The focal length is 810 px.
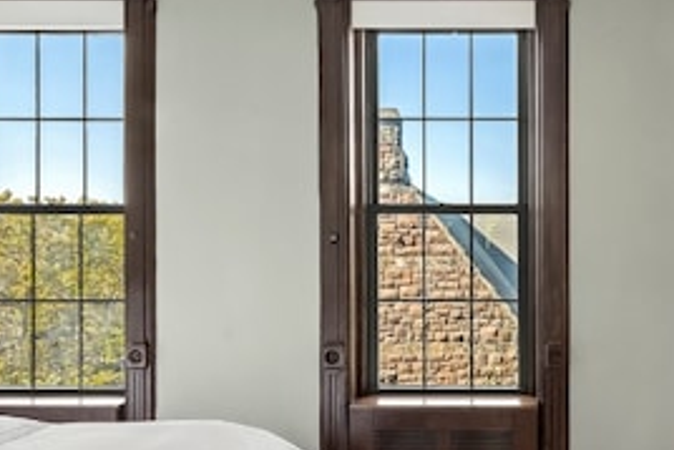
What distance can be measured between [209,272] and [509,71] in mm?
1749

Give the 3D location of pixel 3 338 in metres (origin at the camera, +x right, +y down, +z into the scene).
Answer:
(-1.60, 0.57, 4.51)

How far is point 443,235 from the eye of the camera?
4044 millimetres

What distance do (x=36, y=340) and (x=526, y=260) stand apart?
2.47m

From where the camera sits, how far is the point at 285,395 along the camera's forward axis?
4.02m

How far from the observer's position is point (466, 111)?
157 inches

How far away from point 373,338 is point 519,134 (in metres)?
1.25

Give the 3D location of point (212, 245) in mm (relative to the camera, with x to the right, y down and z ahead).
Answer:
(-561, 98, 4103)

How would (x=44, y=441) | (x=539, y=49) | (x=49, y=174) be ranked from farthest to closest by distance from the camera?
(x=49, y=174) → (x=539, y=49) → (x=44, y=441)

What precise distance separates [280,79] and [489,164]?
3.55ft

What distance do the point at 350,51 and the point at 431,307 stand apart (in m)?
1.31

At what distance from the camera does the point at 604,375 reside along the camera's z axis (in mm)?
3673

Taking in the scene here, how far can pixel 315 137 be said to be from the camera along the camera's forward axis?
3.99 meters

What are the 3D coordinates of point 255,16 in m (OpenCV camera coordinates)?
(-0.36, -1.00, 4.07)

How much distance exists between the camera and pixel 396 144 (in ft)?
13.4

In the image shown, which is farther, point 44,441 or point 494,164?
point 494,164

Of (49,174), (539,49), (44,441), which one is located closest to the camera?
(44,441)

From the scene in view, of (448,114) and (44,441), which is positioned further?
(448,114)

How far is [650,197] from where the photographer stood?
3.64 meters

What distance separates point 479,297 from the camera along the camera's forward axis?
3995mm

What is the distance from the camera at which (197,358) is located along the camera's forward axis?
13.5 ft

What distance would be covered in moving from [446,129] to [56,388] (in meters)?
2.33
